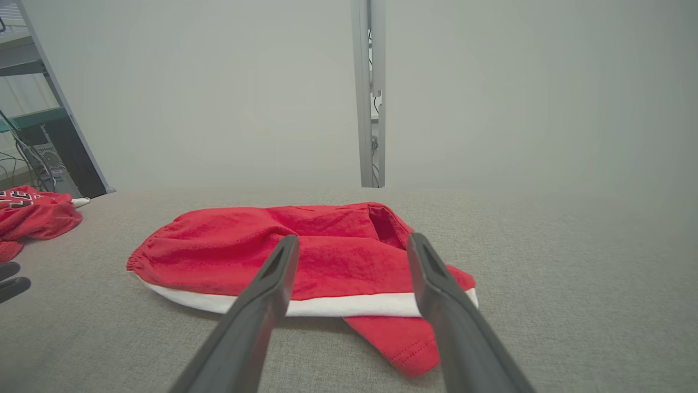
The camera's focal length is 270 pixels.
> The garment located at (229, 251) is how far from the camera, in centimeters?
About 25.3 cm.
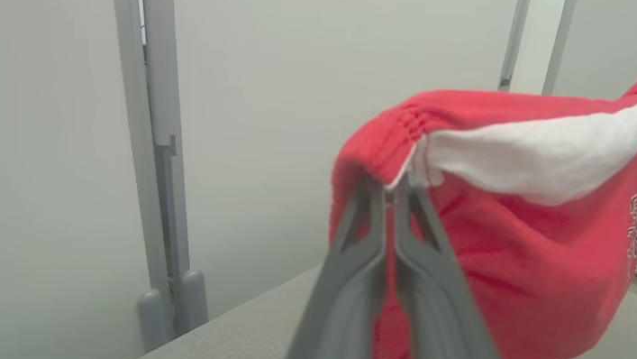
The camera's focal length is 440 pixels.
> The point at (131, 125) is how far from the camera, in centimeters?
About 66.9 cm.
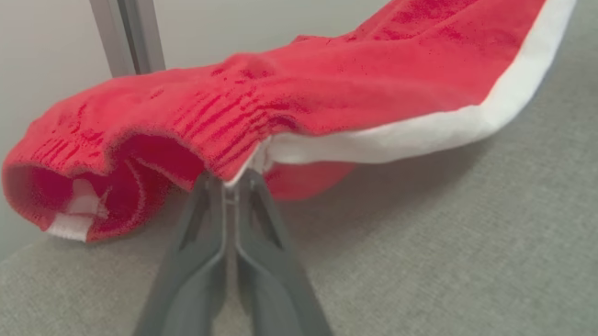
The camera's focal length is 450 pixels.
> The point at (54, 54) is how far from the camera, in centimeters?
About 39.4 cm.
